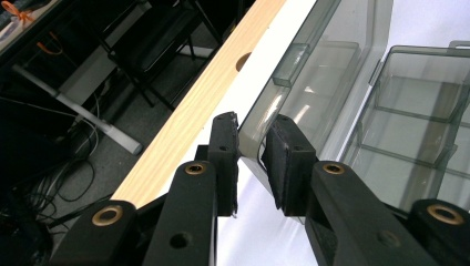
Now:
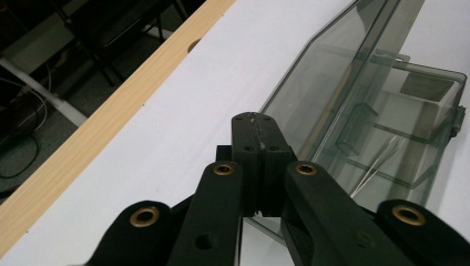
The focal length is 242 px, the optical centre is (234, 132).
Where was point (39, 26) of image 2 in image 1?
[86, 60]
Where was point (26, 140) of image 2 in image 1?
[83, 165]
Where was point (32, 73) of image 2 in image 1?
[84, 104]
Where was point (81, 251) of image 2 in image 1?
out of view
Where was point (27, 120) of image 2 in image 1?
[82, 146]
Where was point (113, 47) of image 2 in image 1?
[153, 70]
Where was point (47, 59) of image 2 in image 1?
[94, 89]
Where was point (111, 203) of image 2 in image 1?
hidden
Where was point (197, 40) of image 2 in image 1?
[244, 55]
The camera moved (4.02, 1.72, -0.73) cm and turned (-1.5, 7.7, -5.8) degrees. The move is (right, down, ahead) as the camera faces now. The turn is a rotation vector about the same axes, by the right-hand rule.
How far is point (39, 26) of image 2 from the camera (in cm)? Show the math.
In image 1: (86, 60)
Lens distortion: small
With the camera's turn undone = (86, 60) rotated by (1.5, -7.7, 5.8) degrees = (45, 28)
Shift in x = 45 - 39 = 6 px, too small to triangulate
Depth: about 120.8 cm
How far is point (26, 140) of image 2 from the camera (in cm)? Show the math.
In image 1: (83, 165)
Lens distortion: small
With the camera's turn undone = (83, 165) rotated by (1.5, -7.7, 5.8) degrees = (31, 143)
Shift in x = 31 - 26 = 5 px, too small to triangulate
Depth: about 134.6 cm
